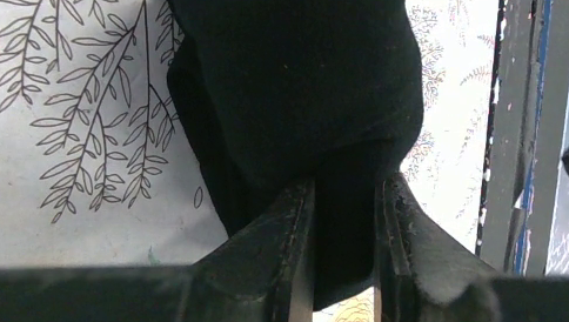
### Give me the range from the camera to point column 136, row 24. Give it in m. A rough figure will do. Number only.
0.13

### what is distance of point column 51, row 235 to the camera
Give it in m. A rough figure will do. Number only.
0.12

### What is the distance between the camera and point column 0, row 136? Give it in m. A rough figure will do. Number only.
0.11

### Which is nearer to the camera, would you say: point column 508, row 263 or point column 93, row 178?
point column 93, row 178

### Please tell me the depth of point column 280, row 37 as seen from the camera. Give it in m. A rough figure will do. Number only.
0.10

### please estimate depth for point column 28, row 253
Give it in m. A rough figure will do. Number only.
0.12

